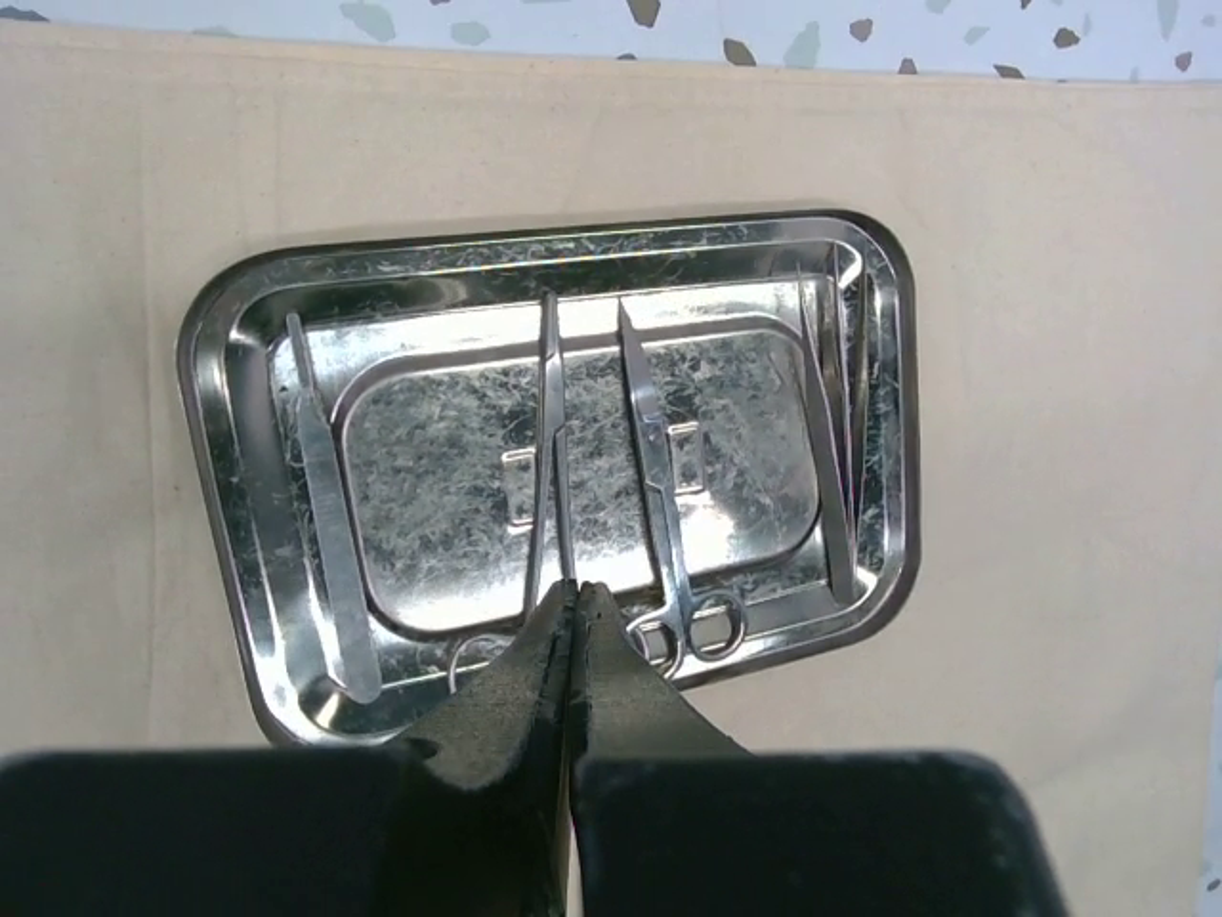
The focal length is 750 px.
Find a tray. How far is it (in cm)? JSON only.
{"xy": [358, 381], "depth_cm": 22.9}
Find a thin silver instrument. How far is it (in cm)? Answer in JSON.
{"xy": [346, 635], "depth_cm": 23.9}
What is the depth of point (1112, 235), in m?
0.32
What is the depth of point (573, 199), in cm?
24.3
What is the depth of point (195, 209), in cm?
20.9
